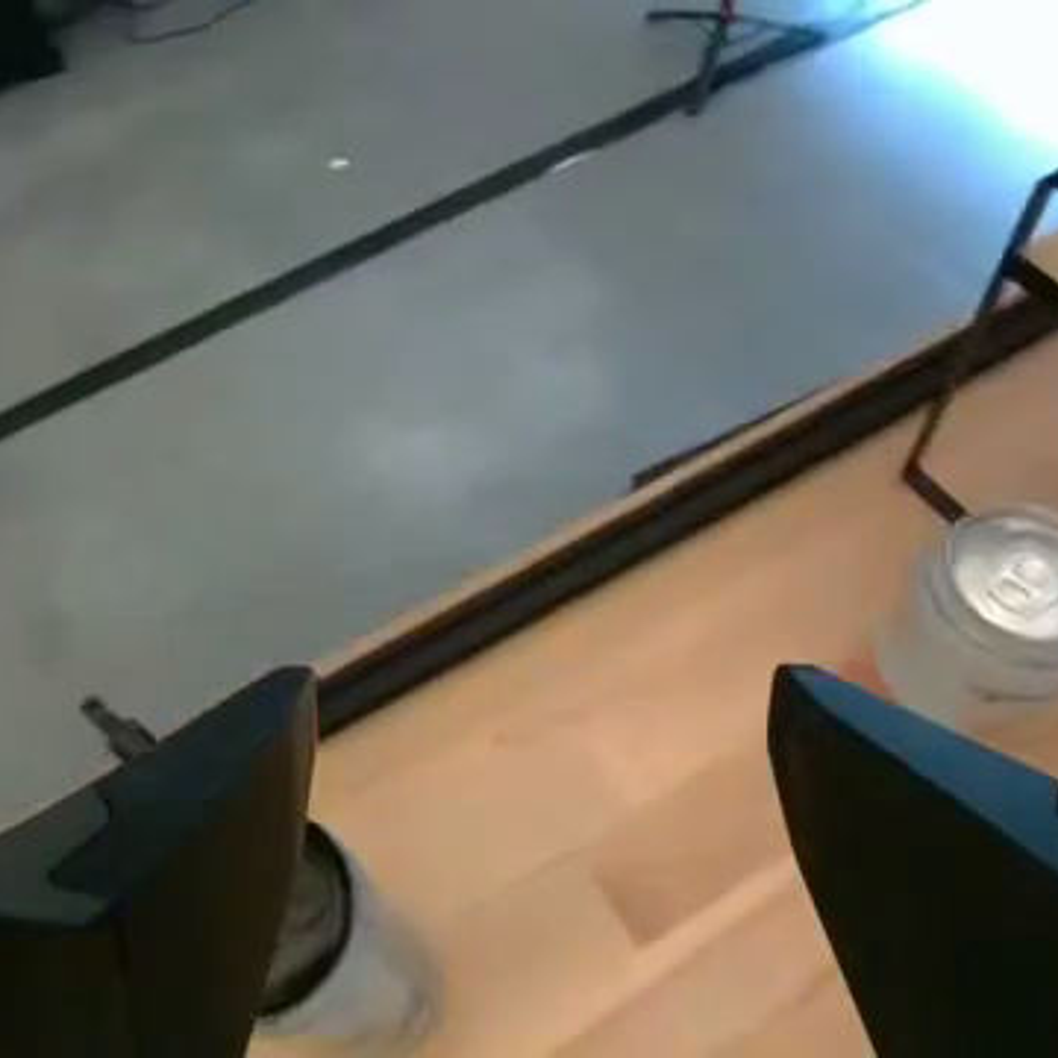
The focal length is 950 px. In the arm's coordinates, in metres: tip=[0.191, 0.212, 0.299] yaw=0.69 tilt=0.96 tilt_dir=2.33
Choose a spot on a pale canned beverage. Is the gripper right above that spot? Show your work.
Pale canned beverage: at (997, 636)
Going straight down, the gripper lands at: (563, 1050)
Gap right in the image ≈ 0.149 m
Gap up in the image ≈ 0.102 m
Image right, in the arm's axes = (cos(yaw), sin(yaw)) = (cos(0.69), sin(0.69)) = (0.771, 0.637)
Image up, in the arm's axes = (-sin(yaw), cos(yaw)) = (-0.637, 0.771)
Move = gap right × image right + gap up × image up = 0.149 × (0.771, 0.637) + 0.102 × (-0.637, 0.771) = (0.050, 0.174) m
New position = tip + move = (0.191, 0.212) + (0.050, 0.174) = (0.241, 0.386) m
Length of the move = √(0.050² + 0.174²) = 0.181 m
Lined up (within 0.02 m)? 0.181 ≥ 0.02, so no
